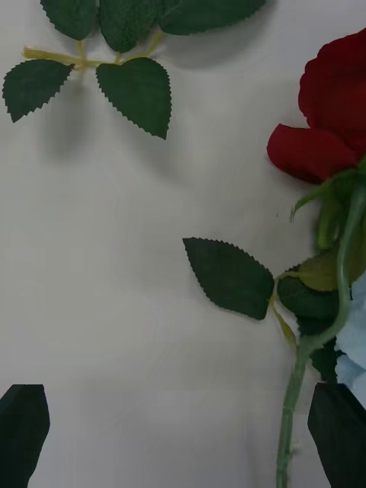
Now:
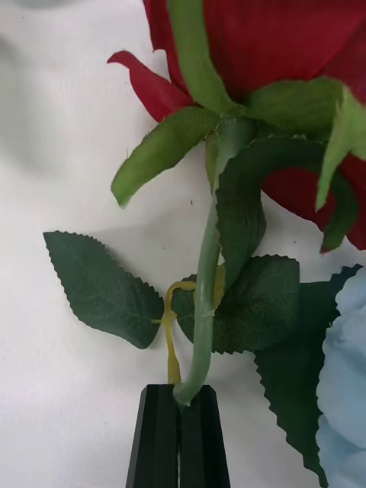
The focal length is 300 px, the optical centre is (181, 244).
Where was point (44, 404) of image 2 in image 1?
[152, 348]
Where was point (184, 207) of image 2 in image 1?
[272, 216]
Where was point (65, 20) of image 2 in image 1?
[205, 77]
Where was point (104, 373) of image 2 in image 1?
[200, 328]
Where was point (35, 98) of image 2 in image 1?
[176, 127]
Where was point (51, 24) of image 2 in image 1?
[195, 78]
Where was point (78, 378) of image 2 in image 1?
[180, 330]
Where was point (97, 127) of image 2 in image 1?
[218, 154]
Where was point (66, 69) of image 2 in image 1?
[201, 111]
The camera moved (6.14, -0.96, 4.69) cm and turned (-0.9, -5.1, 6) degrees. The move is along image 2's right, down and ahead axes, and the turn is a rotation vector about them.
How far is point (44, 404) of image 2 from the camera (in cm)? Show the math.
Same point in image 1: (152, 348)
Lens distortion: small
Corrected for the turn = (152, 348) rotated by (0.9, 5.1, -6) degrees = (190, 343)
Disparity in x = 190 - 44 = 146 px
Pixels from centre = 190 - 181 = 9 px
Depth = (focal length * move right - pixels from centre * move ahead) / disparity = (300 * 6.14 - 9 * 4.69) / 146 = (1842 - 42.21) / 146 = 1799.79 / 146 = 12.3 cm
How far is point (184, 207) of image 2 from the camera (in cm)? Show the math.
Same point in image 1: (272, 216)
Lens distortion: small
Corrected for the turn = (272, 216) rotated by (0.9, 5.1, -6) degrees = (298, 199)
Disparity in x = 298 - 184 = 114 px
Pixels from centre = 298 - 181 = 117 px
Depth = (focal length * move right - pixels from centre * move ahead) / disparity = (300 * 6.14 - 117 * 4.69) / 114 = (1842 - 548.73) / 114 = 1293.27 / 114 = 11.3 cm
